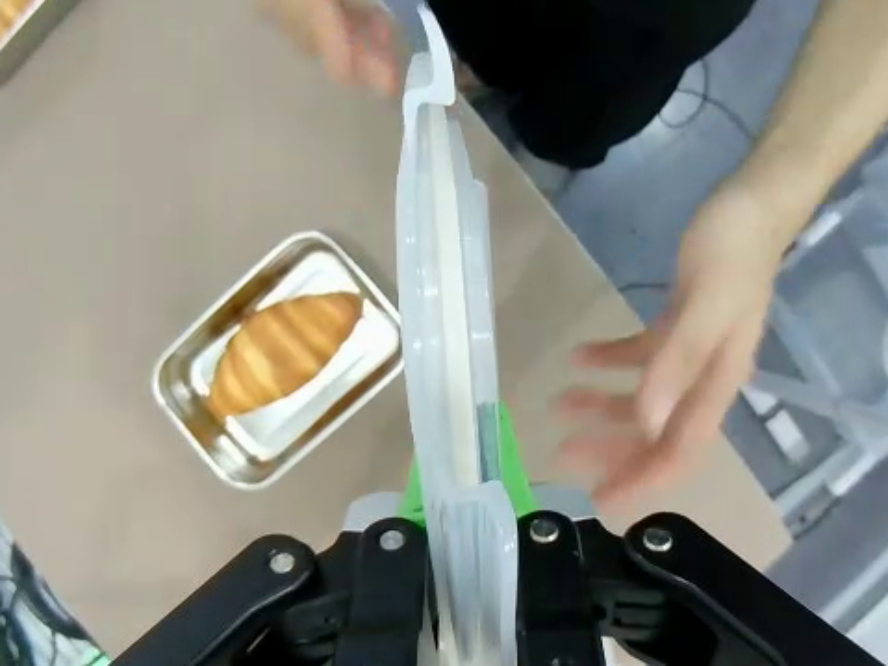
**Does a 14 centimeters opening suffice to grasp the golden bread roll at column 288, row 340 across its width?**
yes

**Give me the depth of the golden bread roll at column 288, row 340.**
Roughly 49.0 centimeters from the viewpoint.

